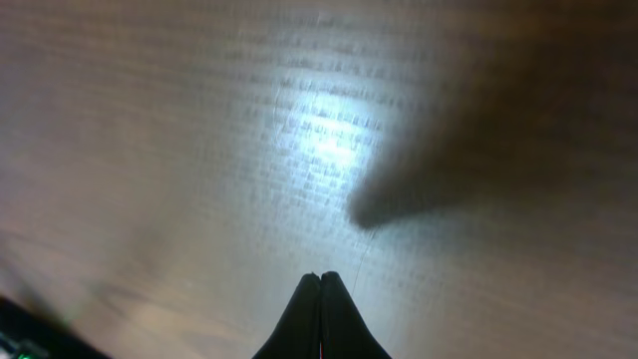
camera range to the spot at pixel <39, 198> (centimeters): 19.6
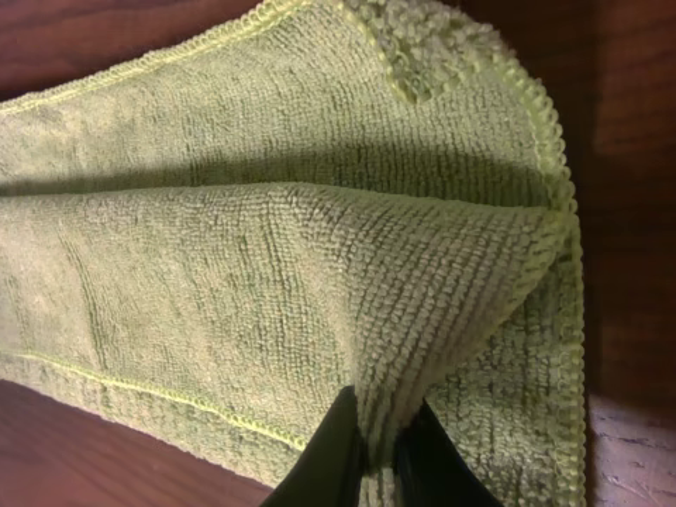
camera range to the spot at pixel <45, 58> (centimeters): 19.0
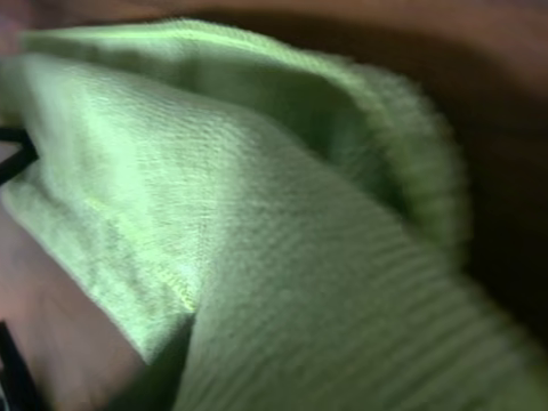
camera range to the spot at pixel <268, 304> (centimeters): 6.2
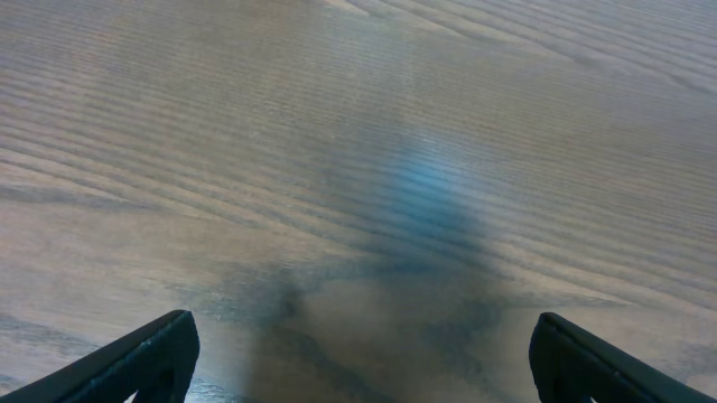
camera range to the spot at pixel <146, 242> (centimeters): 17.7
